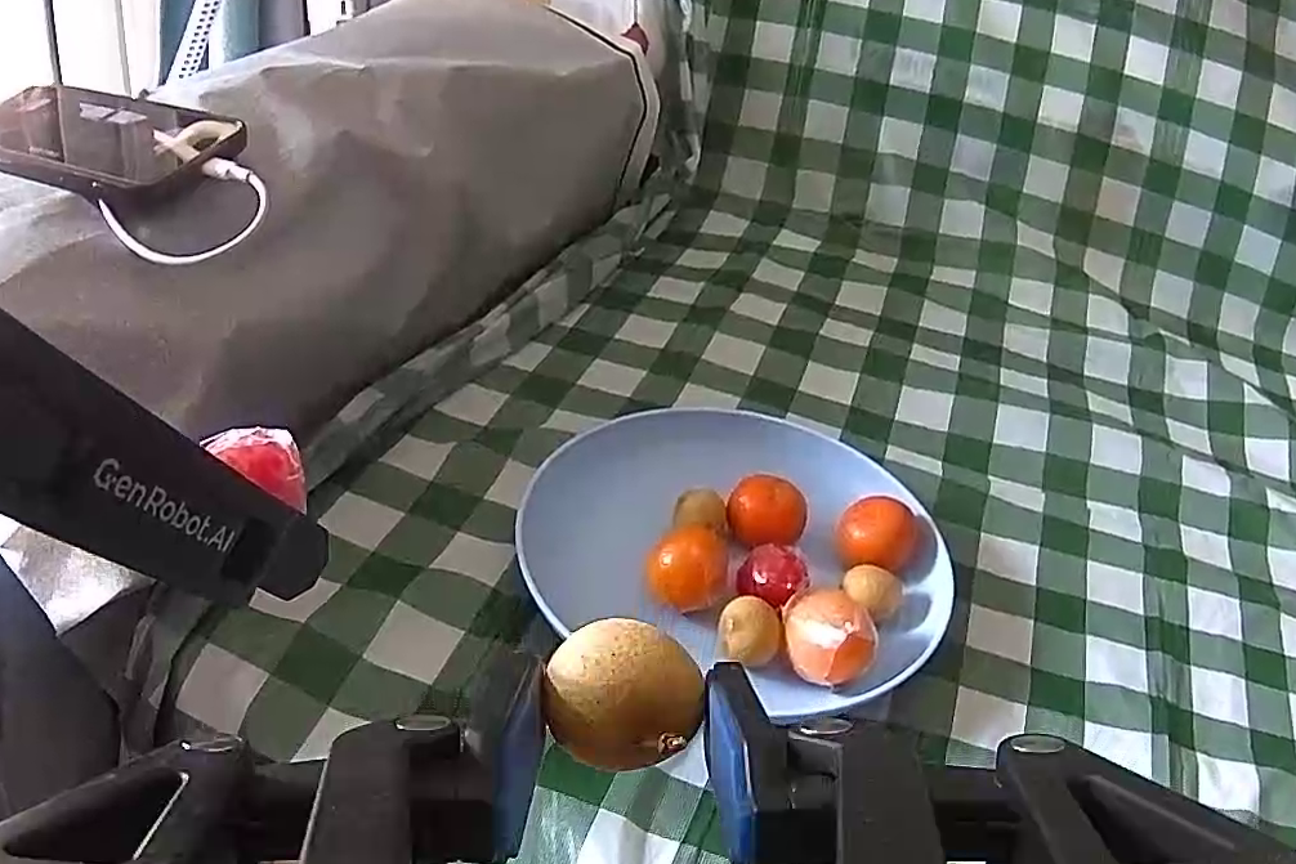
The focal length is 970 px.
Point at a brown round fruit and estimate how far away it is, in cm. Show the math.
Position in the image: (625, 692)
Endpoints: (622, 618), (622, 771)
Apparent span = 771 - 618 = 153 px
Physical span ~ 2.2 cm
Depth = focal length * physical span / apparent span = 970 * 2.2 / 153 = 13.9 cm
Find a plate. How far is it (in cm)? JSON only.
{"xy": [586, 483], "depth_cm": 45.9}
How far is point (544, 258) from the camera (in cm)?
62.7
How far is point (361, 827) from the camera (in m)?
0.076
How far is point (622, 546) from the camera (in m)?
0.439
